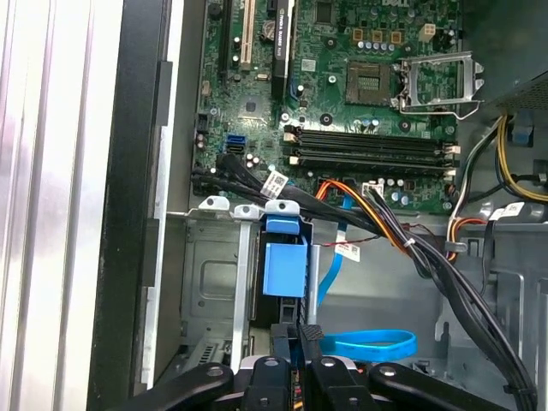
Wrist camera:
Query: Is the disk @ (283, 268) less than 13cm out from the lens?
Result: no
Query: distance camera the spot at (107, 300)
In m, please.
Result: 0.151m from the camera.
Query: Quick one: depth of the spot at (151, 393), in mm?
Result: 94mm or so.
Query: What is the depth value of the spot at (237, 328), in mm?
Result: The camera is 172mm from the spot at (237, 328).
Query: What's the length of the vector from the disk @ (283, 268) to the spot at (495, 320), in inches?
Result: I get 6.0in.
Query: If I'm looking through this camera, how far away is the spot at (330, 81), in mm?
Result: Close to 318mm.
